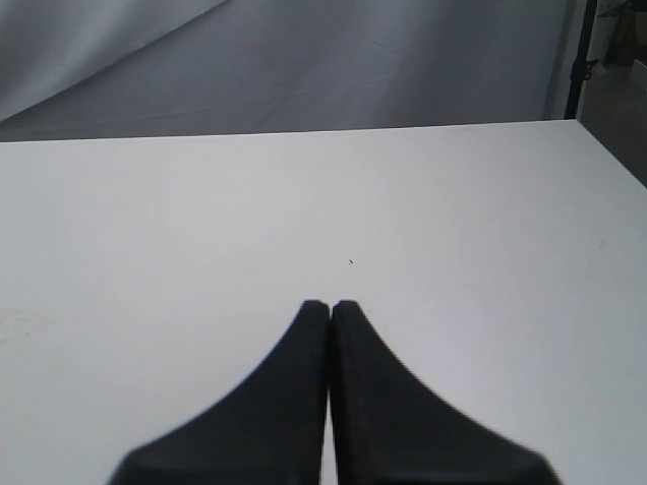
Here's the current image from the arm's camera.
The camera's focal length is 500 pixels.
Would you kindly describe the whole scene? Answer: A pale, mostly bare tabletop fills most of the view, with a small dark mark near its middle. Two dark gripper fingers reach in from the bottom edge, and a grey sheet-like backdrop hangs behind the table. A dark pole stands at the upper right.
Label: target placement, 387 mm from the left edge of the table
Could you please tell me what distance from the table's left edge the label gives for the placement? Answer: The label gives 387 mm from the left edge of the table.
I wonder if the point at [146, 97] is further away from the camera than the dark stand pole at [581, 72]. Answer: yes
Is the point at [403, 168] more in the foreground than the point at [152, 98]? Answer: yes
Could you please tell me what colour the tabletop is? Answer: White or very pale grey
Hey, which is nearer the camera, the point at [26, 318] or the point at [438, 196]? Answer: point at [26, 318]
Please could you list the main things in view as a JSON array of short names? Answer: ["pale tabletop", "dark gripper fingers", "grey backdrop", "dark pole", "small dark mark"]
